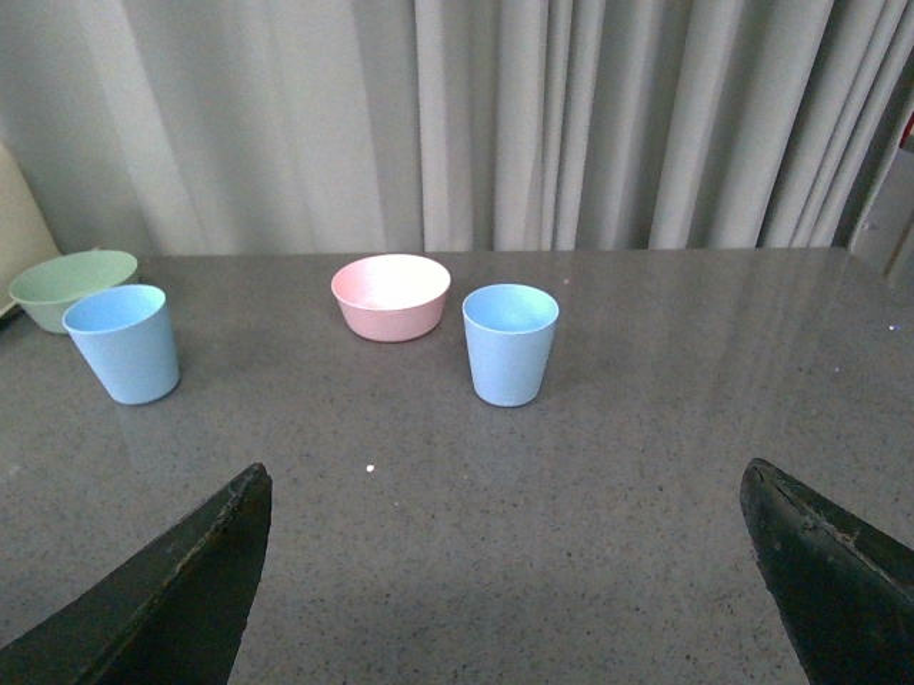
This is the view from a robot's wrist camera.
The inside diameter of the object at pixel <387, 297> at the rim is 11.7 centimeters.
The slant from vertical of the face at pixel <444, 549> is 90 degrees.
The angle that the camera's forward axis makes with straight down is 57 degrees.
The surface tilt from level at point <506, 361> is 81 degrees.
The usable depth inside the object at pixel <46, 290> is 2.6 centimeters.
